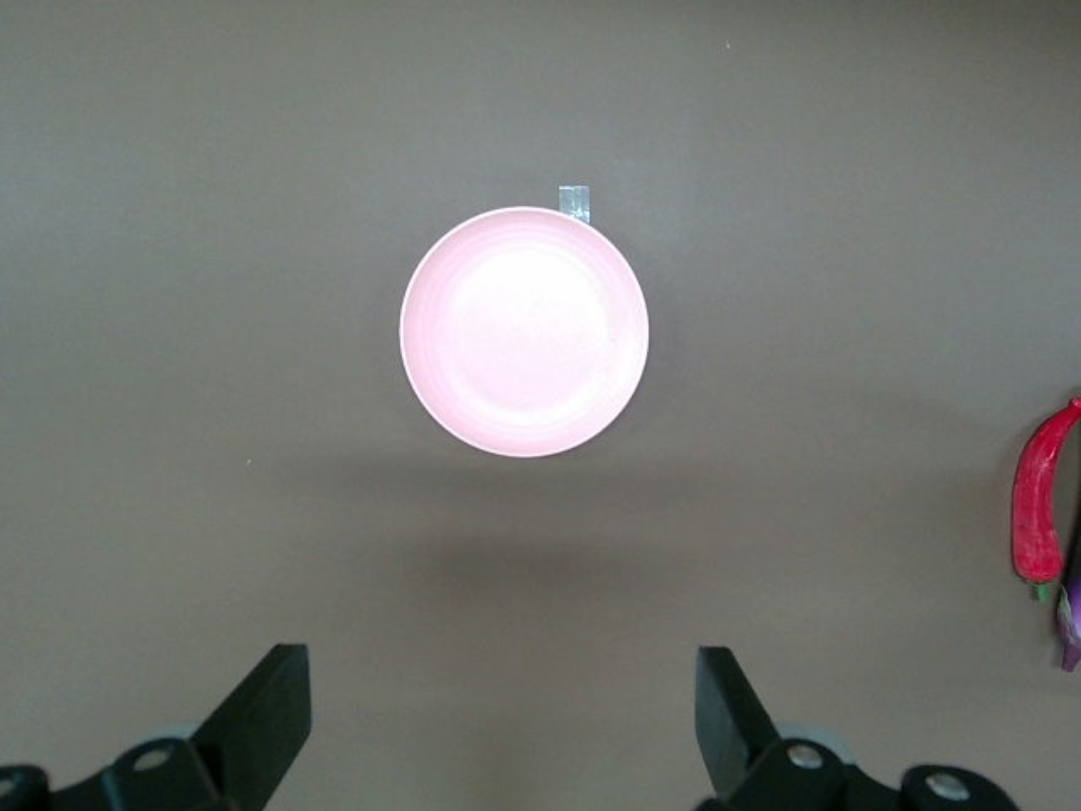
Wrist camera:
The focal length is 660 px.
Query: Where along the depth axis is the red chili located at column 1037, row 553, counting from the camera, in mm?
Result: Maybe 549 millimetres.
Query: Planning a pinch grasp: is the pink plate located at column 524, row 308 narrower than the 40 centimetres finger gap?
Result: yes
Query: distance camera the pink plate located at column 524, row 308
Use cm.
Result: Approximately 53.8 centimetres.
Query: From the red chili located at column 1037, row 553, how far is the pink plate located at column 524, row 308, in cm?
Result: roughly 48.0 centimetres
